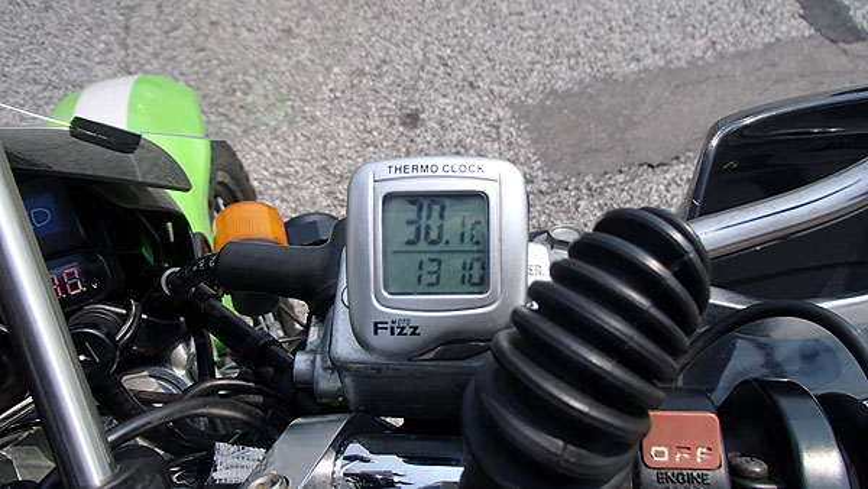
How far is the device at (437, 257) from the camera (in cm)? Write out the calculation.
Edges: (421, 156), (421, 355)
True span ~ 5.5 cm
Apparent span = 355 - 156 = 199 px
Focal length ~ 640 px
Depth = focal length * true span / apparent span = 640 * 5.5 / 199 = 17.7 cm
